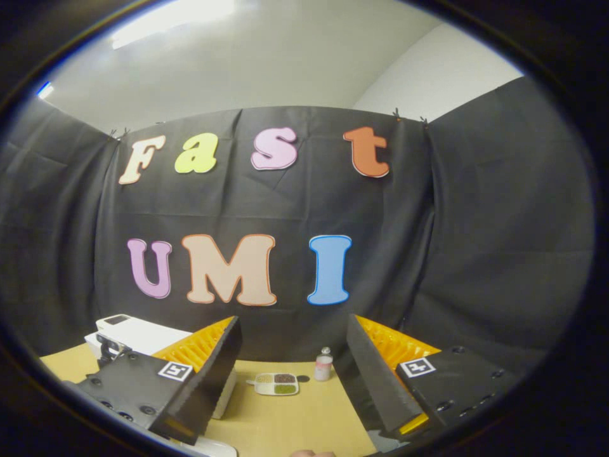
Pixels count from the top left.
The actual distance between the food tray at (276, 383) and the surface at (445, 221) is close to 95.3 centimeters.
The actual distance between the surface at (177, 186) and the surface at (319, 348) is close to 97.3 centimeters.
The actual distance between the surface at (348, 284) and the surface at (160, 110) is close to 280.3 centimeters.
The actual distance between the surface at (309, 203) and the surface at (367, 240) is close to 27.5 centimeters.
